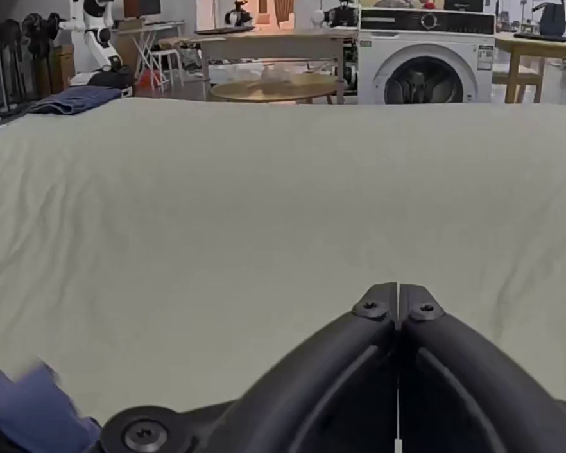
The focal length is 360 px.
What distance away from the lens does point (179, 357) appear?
13.00 inches

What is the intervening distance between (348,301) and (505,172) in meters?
0.39

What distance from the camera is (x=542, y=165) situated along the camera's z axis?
536 mm

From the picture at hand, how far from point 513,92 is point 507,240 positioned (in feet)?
4.44

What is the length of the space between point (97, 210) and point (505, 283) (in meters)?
0.57

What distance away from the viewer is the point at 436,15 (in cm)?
119.4

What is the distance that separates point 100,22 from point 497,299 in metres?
4.34

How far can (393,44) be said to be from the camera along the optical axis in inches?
51.59

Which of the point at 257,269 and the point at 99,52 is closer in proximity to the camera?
the point at 257,269

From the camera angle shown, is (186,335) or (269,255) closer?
(186,335)

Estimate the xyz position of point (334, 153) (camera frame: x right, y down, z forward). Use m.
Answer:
(0.098, -0.139, 0.686)

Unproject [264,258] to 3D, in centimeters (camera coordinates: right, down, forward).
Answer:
(-2.2, 3.8, 44.0)

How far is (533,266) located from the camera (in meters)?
0.35

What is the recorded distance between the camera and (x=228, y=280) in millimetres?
414

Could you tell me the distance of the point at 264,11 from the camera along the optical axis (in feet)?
20.34

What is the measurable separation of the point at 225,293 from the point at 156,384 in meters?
0.13

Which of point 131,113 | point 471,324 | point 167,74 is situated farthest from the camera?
point 167,74

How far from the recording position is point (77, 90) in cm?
116.3

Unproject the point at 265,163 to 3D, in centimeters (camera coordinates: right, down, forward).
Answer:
(-3.4, -11.3, 67.4)

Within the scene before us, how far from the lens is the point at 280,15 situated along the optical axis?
6.14 metres

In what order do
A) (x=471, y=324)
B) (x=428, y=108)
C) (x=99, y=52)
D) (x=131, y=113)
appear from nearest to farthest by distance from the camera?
(x=471, y=324) < (x=428, y=108) < (x=131, y=113) < (x=99, y=52)

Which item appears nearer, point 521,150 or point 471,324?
point 471,324

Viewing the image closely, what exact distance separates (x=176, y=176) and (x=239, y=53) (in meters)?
1.26
